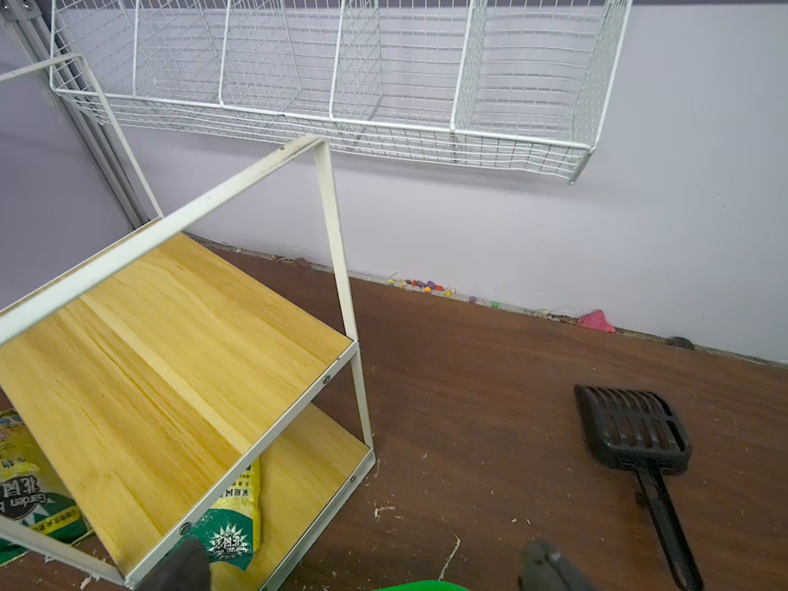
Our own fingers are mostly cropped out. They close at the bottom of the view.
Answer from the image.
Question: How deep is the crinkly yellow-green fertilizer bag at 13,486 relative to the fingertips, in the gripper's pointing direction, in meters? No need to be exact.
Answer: 0.15 meters

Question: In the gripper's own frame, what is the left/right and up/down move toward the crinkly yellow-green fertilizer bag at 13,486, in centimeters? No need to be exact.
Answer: left by 26 centimeters, down by 13 centimeters

